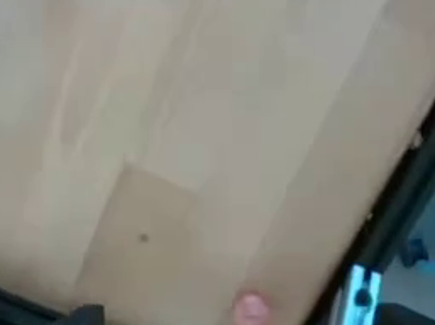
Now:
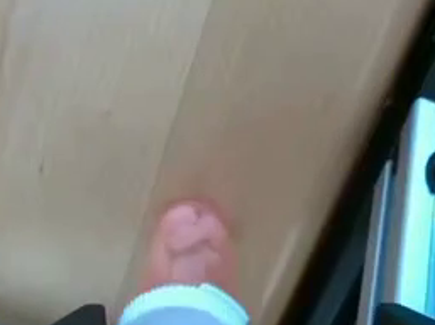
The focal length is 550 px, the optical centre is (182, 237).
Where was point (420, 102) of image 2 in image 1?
[355, 266]
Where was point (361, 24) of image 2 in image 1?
[334, 232]
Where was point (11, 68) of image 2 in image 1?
[184, 234]
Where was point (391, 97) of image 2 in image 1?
[349, 253]
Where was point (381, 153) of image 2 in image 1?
[339, 282]
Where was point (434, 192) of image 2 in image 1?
[357, 305]
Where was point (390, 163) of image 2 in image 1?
[342, 288]
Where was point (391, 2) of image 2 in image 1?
[347, 225]
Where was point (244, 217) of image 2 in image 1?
[277, 304]
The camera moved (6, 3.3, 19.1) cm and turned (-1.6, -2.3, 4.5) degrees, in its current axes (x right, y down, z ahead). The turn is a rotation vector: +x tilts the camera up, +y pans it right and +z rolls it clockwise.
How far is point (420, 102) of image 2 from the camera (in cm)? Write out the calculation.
Match in image 1: (355, 266)
Lens distortion: small
Without the rotation = (355, 266) rotated by (1.6, 2.3, -4.5) degrees = (381, 236)
Disparity in y = 236 - 102 = 134 px
Pixels from centre = 236 - 237 = -1 px
Depth = (focal length * move down - pixels from centre * move ahead) / disparity = (550 * 3.3 - (-1) * 19.1) / 134 = (1815 - (-19.1)) / 134 = 1834.1 / 134 = 13.7 cm
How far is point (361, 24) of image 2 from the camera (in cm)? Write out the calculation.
Match in image 1: (334, 232)
Lens distortion: small
Without the rotation = (334, 232) rotated by (1.6, 2.3, -4.5) degrees = (357, 204)
Disparity in y = 204 - 24 = 180 px
Pixels from centre = 204 - 237 = -33 px
Depth = (focal length * move down - pixels from centre * move ahead) / disparity = (550 * 3.3 - (-33) * 19.1) / 180 = (1815 - (-630.3)) / 180 = 2445.3 / 180 = 13.6 cm
